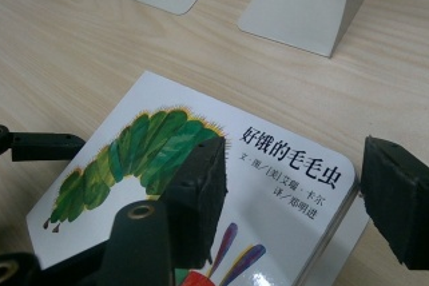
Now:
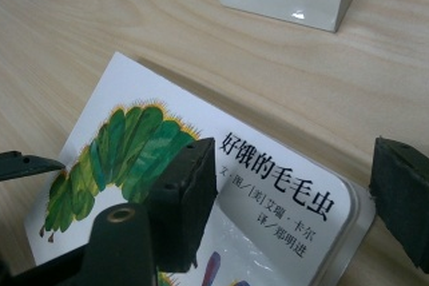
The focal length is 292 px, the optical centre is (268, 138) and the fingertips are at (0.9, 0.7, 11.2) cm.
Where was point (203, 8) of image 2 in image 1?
[223, 30]
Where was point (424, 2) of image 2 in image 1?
[389, 44]
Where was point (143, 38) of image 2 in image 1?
[166, 47]
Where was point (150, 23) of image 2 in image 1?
[173, 36]
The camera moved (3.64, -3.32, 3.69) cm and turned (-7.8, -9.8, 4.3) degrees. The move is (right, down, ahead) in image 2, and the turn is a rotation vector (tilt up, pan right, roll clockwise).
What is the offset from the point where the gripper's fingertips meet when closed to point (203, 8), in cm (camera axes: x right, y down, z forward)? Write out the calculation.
Match in image 1: (223, 30)
Lens distortion: small
Corrected for the turn = (223, 30) rotated by (7.8, 9.8, -4.3) degrees = (262, -14)
Disparity in x = 262 - 203 = 59 px
Pixels from centre = 262 - 268 = -6 px
Depth = (focal length · move right - pixels from centre · move ahead) / disparity = (292 · 3.64 - (-6) · 3.69) / 59 = (1062.88 - (-22.14)) / 59 = 1085.02 / 59 = 18.4 cm
Right of the camera = (x - centre x) · depth / focal length = (203 - 268) · 18.4 / 292 = -4.1 cm
Down from the camera = (y - centre y) · depth / focal length = (8 - 138) · 18.4 / 292 = -8.2 cm
Offset = (right, down, depth) - fingertips = (-4.1, -8.2, 18.4) - (0.9, 0.7, 11.2) = (-5.0, -8.9, 7.2) cm
Between the fingers? no
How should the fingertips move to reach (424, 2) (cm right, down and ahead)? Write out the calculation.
Match in image 1: (389, 44)
Lens distortion: small
Corrected for the turn = (389, 44) rotated by (7.8, 9.8, -4.3) degrees = (452, -26)
Disparity in x = 452 - 424 = 28 px
Pixels from centre = 452 - 268 = 184 px
Depth = (focal length · move right - pixels from centre · move ahead) / disparity = (292 · 3.64 - 184 · 3.69) / 28 = (1062.88 - 678.96) / 28 = 383.92 / 28 = 13.7 cm
Right of the camera ≈ 7.5 cm
Down from the camera ≈ -6.5 cm
Offset = (right, down, depth) - fingertips = (7.5, -6.5, 13.7) - (0.9, 0.7, 11.2) = (6.6, -7.2, 2.5) cm
Between the fingers? no
